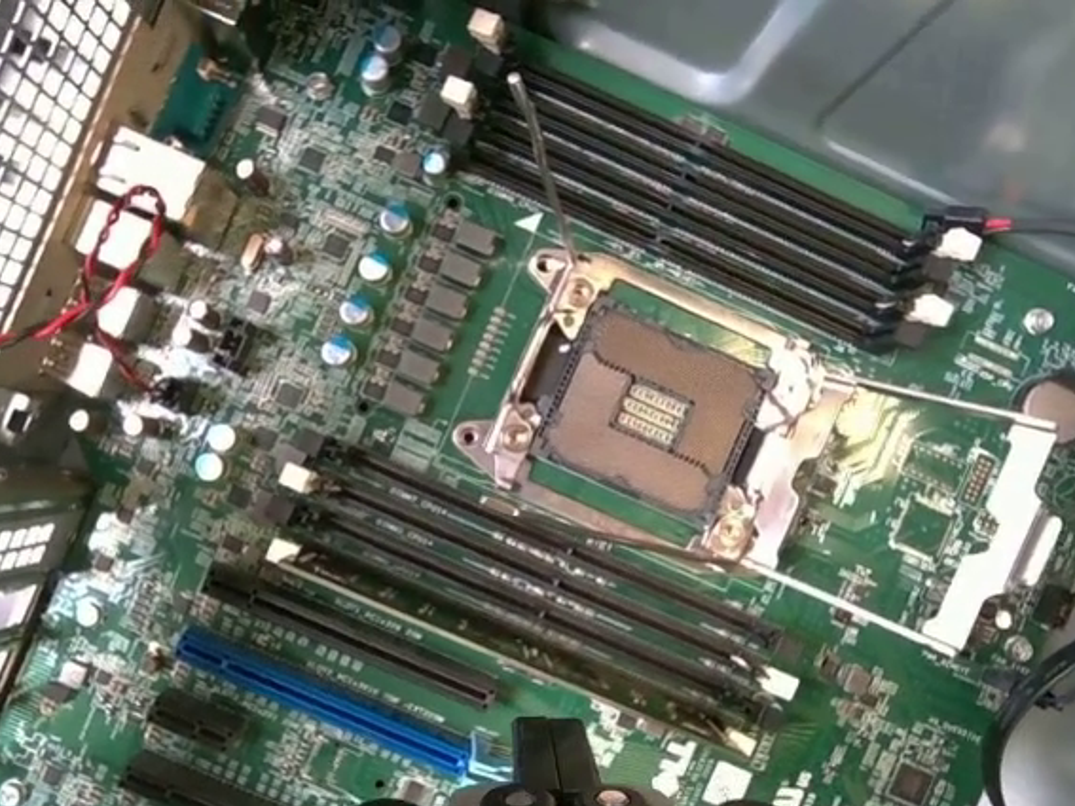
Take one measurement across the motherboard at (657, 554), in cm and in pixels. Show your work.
Actual size ≈ 29.8 cm
Edges: (70, 427), (1043, 638)
Size in pixels = sqrt((1043 - 70)^2 + (638 - 427)^2) = 996 px
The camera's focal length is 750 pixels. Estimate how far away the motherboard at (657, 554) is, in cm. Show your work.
Distance from the camera = focal length * actual size / size in pixels = 750 * 29.8 / 996 = 22.4 cm
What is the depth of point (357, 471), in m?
0.221
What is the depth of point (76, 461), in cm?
22.1
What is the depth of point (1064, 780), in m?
0.241
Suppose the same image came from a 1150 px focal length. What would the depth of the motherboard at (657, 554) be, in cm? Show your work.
Distance from the camera = focal length * actual size / size in pixels = 1150 * 29.8 / 996 = 34.4 cm
